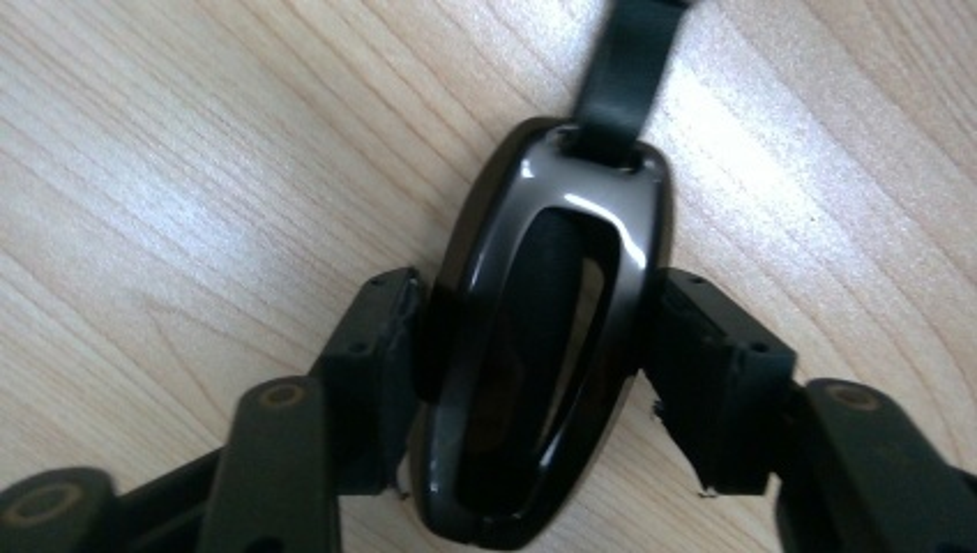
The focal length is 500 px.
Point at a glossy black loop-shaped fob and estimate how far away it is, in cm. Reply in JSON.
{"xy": [538, 321], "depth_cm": 8.2}
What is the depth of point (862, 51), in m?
0.09
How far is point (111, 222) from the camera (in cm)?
10.3
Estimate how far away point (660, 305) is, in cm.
8.4
